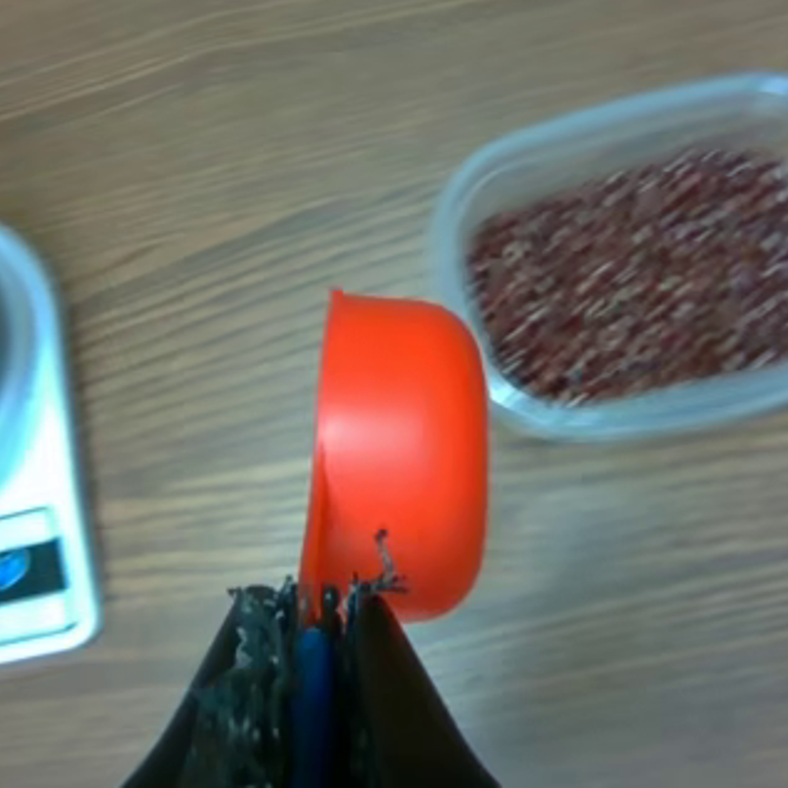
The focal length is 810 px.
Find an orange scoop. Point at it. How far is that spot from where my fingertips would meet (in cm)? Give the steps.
Where the fingertips would meet: at (334, 633), depth ≈ 9.5 cm
Orange scoop: at (396, 453), depth ≈ 12.2 cm
Forward = object depth − fingertip depth = 12.2 − 9.5 = 2.7 cm
Right of the fingertips ≈ 0.9 cm
Down from the fingertips ≈ -1.7 cm
Total distance = √(forward² + right² + down²) = √(2.7² + 0.9² + (-1.7)²) = 3.3 cm
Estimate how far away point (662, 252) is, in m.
0.311
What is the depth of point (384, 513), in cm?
12.2
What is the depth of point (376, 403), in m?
0.124
